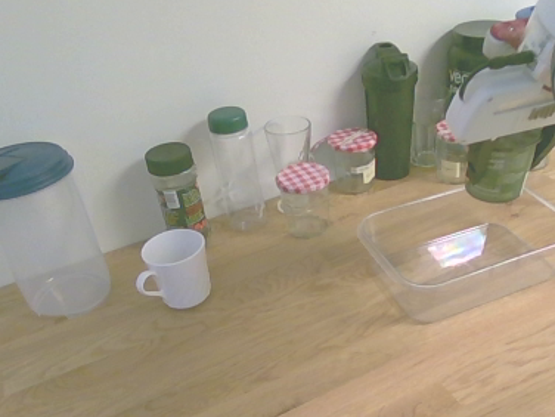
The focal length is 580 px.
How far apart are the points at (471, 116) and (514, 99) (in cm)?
4.6
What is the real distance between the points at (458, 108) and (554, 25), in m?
0.112
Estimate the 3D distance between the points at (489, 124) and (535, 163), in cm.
14.8
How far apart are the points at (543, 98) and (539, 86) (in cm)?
2.9
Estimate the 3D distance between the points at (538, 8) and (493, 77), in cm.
6.7
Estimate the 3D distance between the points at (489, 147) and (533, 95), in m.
0.079
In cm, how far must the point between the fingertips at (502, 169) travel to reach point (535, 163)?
3.8
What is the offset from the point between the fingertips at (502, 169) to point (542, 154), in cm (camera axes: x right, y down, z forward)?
4.2, -1.4, -2.0
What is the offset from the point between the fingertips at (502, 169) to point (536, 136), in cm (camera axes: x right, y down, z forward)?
3.3, -3.4, -2.4
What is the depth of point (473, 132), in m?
0.580
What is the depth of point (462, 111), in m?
0.564
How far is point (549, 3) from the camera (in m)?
0.496
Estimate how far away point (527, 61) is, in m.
0.533
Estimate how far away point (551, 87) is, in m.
0.551
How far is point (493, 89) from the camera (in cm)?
53.3
